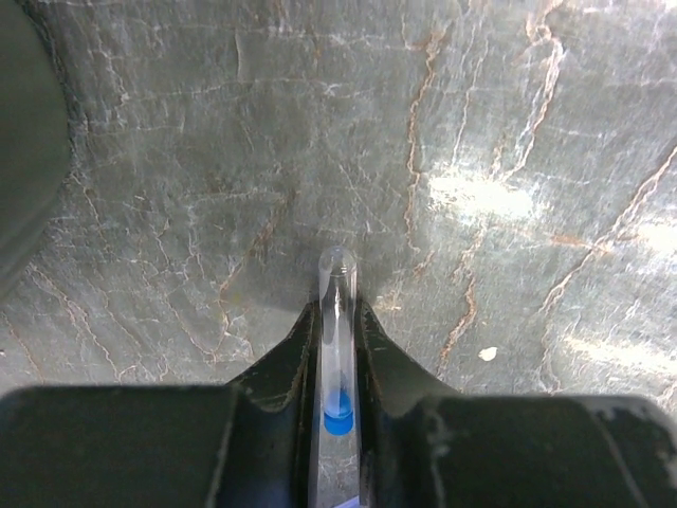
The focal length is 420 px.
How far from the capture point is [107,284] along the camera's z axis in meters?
0.15

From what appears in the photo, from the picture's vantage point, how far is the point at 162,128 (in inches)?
4.68

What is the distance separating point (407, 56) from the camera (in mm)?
105

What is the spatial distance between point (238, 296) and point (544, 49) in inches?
4.77

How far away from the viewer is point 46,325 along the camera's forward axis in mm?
166

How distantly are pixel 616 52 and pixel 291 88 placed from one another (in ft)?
0.27

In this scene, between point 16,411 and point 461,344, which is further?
point 461,344

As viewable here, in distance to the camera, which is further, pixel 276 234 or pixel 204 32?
pixel 276 234

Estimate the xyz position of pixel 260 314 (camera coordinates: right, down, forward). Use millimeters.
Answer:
(-31, 22, 156)

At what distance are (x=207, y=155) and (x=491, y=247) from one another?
93 mm

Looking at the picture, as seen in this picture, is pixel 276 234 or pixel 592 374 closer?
pixel 276 234

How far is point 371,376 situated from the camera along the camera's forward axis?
0.08 m

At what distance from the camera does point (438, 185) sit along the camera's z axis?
0.405 feet

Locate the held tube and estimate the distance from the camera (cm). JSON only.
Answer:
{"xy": [339, 277], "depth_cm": 14.0}

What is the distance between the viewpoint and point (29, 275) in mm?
152

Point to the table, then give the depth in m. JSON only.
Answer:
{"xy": [476, 127], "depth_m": 0.113}

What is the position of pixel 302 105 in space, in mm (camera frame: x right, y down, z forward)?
(-12, -41, 113)

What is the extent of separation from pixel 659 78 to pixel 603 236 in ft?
0.15

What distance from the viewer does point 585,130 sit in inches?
4.41
